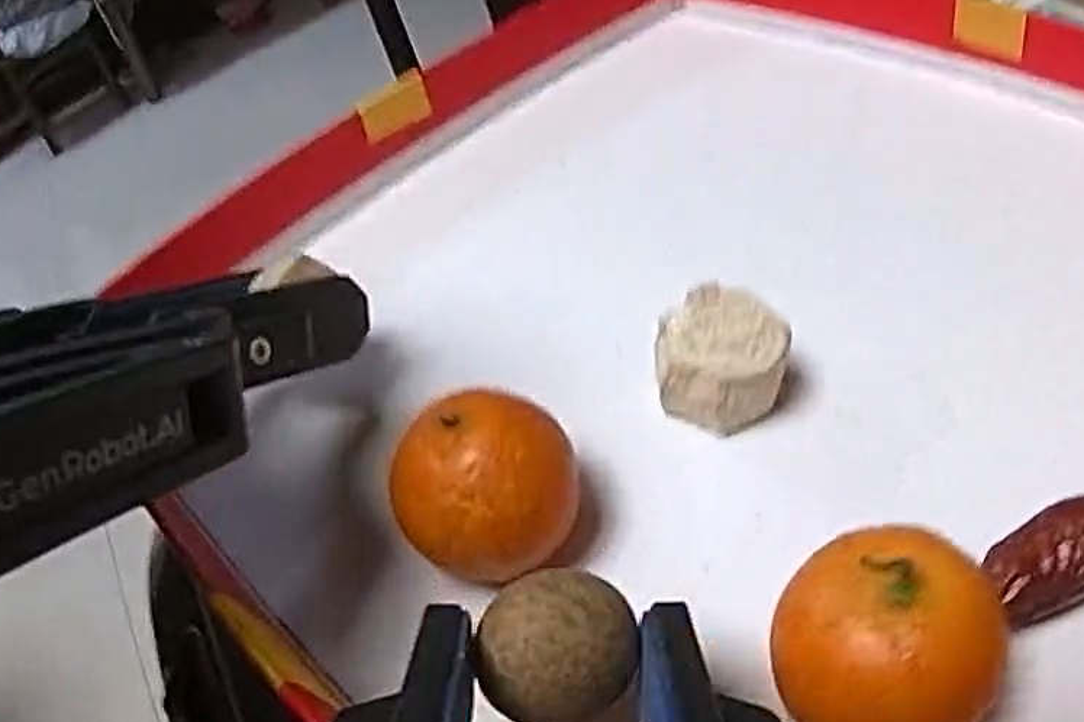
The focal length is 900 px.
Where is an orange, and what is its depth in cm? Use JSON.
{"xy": [483, 486], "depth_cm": 14.4}
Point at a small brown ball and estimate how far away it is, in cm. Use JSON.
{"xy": [555, 648], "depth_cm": 11.3}
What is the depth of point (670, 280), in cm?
21.2
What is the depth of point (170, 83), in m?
3.25
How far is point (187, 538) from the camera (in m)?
0.17
